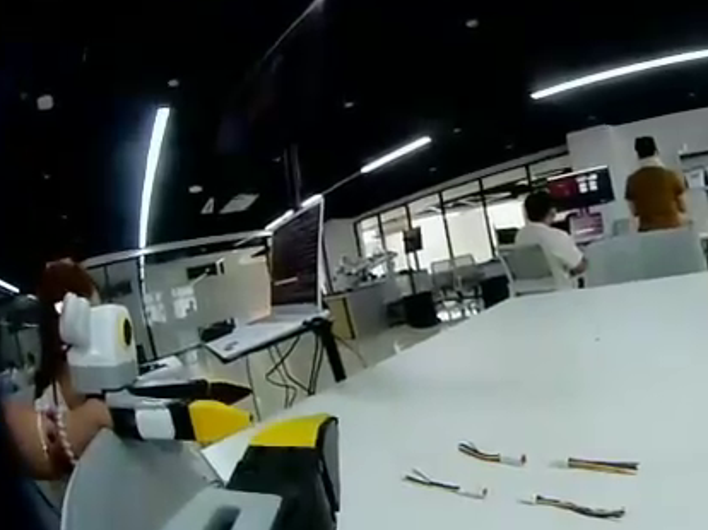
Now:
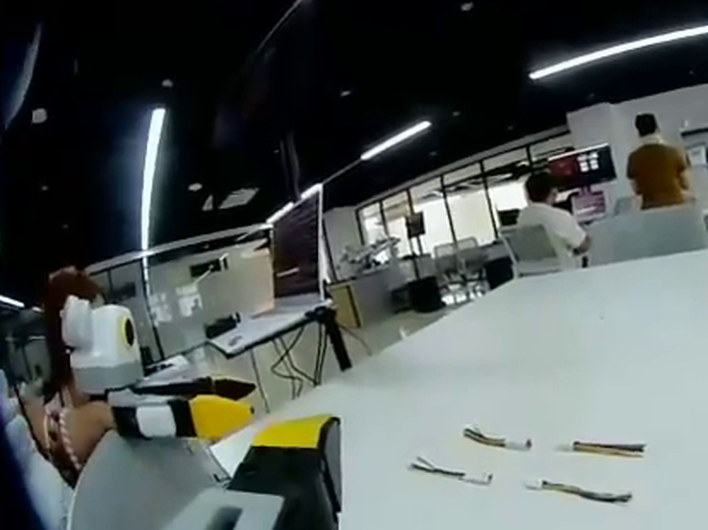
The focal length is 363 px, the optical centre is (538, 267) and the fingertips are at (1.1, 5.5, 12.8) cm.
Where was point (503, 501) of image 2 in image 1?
[498, 515]
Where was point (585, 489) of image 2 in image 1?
[580, 505]
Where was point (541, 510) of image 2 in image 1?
[535, 524]
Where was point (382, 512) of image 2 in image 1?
[377, 523]
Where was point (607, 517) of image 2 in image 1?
out of view
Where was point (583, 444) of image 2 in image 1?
[577, 460]
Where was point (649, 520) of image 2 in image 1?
out of view
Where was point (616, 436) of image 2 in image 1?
[610, 454]
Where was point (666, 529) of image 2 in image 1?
out of view
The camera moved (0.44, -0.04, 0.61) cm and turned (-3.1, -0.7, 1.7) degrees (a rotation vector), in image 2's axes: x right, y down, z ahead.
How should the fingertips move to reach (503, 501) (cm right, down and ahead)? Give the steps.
Same point in image 1: (498, 515)
Lens distortion: too large to triangulate
Depth by eye ≈ 25.4 cm
Right of the camera ≈ -2.9 cm
Down from the camera ≈ 19.4 cm
Offset = (right, down, depth) - fingertips = (-2.9, 19.4, 25.4) - (1.1, 5.5, 12.8) = (-4.0, 13.9, 12.6) cm
If I closed now, would that point be between the fingertips? no
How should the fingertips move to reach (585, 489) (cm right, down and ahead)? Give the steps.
Same point in image 1: (580, 505)
Lens distortion: too large to triangulate
Depth by eye ≈ 25.1 cm
Right of the camera ≈ 3.8 cm
Down from the camera ≈ 17.9 cm
Offset = (right, down, depth) - fingertips = (3.8, 17.9, 25.1) - (1.1, 5.5, 12.8) = (2.7, 12.4, 12.3) cm
If I closed now, would that point be between the fingertips? no
